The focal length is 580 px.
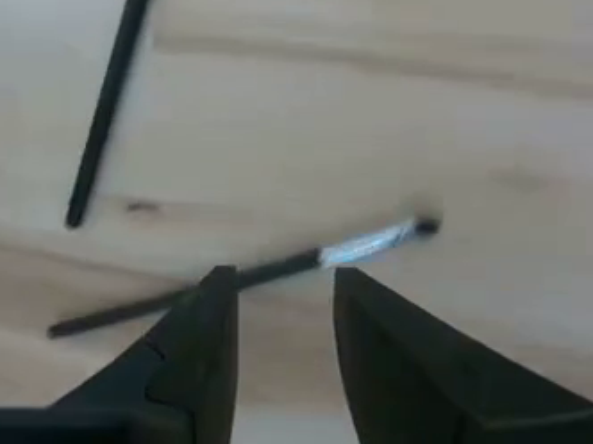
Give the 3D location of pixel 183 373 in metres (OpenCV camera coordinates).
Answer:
(-0.013, 0.017, 0.066)

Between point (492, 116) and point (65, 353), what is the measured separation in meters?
0.17

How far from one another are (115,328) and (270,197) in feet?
0.25

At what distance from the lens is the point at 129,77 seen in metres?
0.18

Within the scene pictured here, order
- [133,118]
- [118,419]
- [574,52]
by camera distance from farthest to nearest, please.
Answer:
[133,118] > [574,52] > [118,419]

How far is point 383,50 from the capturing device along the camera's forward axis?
0.17 meters

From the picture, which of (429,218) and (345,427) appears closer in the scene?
(429,218)

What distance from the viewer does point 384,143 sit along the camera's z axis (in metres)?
0.18

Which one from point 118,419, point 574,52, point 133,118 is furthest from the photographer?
point 133,118

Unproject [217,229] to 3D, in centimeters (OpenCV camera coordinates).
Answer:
(-2.7, 0.2, 19.2)

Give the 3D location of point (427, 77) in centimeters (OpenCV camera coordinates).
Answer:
(3.8, -4.2, 17.2)

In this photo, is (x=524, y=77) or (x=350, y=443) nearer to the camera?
(x=524, y=77)

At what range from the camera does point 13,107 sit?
0.19 meters

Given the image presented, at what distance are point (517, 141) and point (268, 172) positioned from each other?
7.3cm

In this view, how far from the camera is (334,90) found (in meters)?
0.18

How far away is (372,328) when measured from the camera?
8.5 centimetres

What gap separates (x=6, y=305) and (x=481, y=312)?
0.17 metres

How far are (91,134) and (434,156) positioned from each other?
0.361ft

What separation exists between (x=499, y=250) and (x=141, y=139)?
0.12 meters

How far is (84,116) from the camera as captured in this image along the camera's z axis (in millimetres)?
188

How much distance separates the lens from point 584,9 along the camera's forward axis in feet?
0.53

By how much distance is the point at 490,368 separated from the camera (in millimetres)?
71
